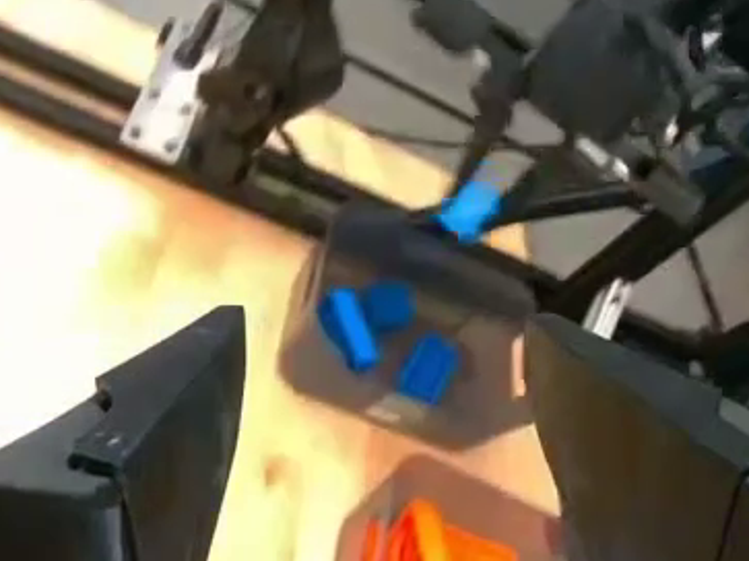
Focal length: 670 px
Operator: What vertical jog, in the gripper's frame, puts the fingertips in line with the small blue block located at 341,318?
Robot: down by 19 cm
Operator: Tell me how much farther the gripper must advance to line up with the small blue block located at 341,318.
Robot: about 37 cm
